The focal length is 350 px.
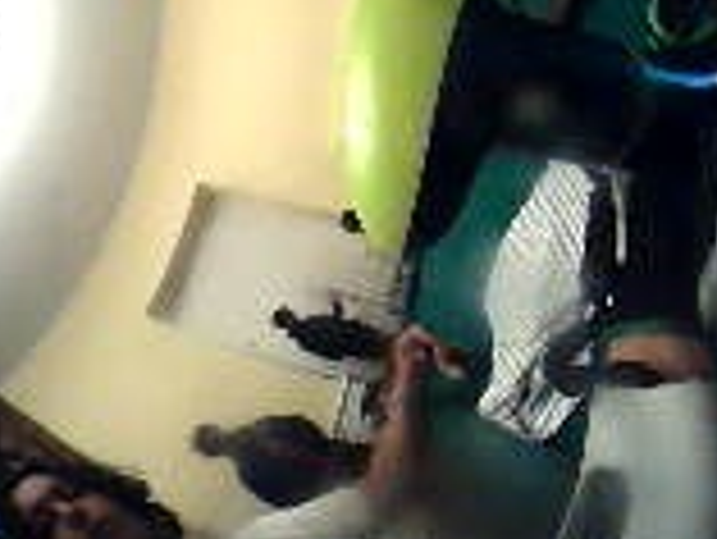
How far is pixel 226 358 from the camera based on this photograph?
3265 mm

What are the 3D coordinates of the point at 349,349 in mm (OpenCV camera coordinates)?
(-73, 735, 3343)

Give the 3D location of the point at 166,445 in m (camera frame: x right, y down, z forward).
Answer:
(-1.447, 1.537, 2.621)

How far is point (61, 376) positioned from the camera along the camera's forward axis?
8.701 ft

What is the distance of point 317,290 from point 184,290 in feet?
4.450

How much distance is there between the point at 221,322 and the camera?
3.461 meters

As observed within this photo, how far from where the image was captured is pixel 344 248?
3.610m

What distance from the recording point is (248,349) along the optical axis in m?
3.413

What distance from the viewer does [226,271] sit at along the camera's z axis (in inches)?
139.07

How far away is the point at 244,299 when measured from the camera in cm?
351.6

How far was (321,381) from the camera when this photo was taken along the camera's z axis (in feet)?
10.982

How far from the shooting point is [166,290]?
11.190 feet

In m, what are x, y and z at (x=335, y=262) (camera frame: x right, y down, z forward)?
(-0.222, -0.063, 3.605)
